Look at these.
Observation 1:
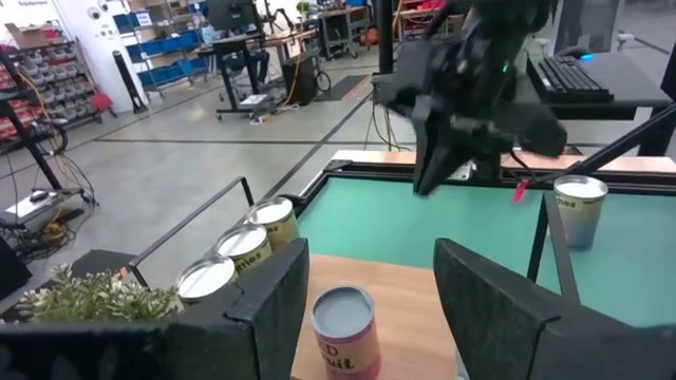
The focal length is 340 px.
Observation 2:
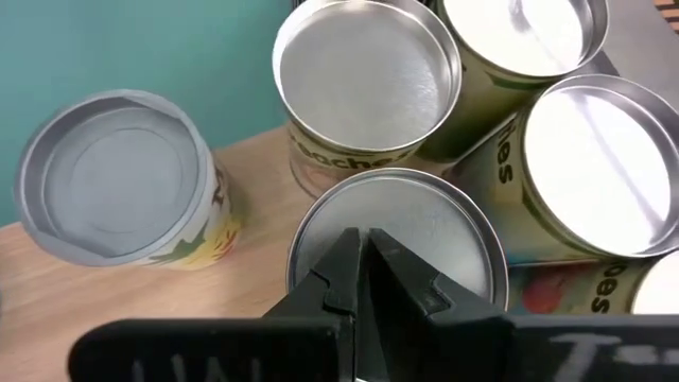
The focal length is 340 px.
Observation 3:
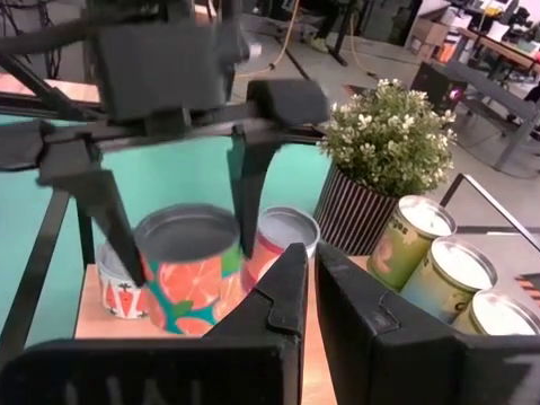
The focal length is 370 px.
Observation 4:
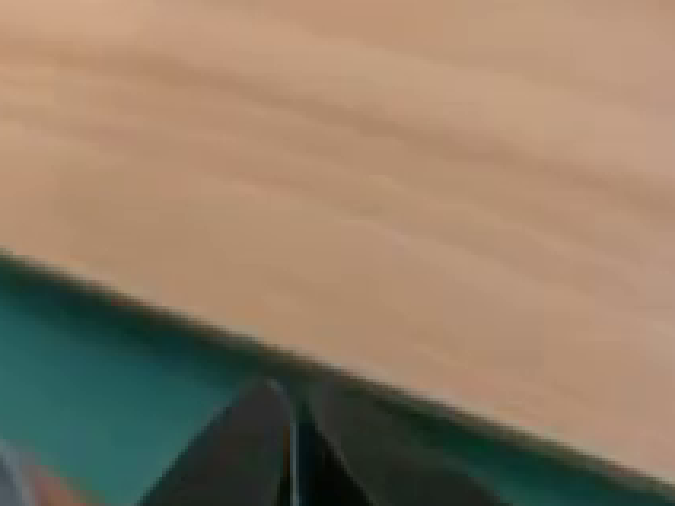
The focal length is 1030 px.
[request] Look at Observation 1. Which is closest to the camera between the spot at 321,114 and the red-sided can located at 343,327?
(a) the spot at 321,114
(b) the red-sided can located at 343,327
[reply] b
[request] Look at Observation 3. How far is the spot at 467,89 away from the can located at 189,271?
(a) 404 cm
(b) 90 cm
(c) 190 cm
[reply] a
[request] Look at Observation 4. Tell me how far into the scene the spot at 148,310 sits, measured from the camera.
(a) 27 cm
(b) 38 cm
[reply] a
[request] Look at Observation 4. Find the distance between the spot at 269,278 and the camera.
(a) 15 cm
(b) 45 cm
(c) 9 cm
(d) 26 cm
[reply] d
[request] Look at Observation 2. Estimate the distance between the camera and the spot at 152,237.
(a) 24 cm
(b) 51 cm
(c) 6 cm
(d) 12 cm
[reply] d
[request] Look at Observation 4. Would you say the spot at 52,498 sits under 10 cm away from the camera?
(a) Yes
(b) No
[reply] b
